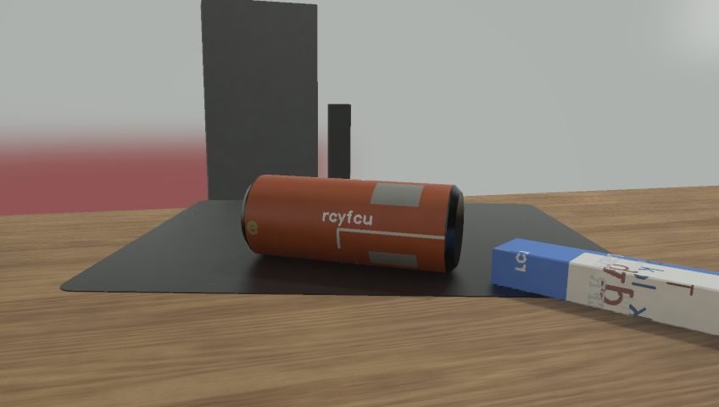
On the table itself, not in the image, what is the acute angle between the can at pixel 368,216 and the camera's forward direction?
73 degrees.
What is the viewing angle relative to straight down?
80 degrees.
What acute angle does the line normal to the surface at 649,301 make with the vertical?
90 degrees.
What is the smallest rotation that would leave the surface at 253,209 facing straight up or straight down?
71 degrees.
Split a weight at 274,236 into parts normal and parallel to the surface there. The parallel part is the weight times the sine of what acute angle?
73 degrees.
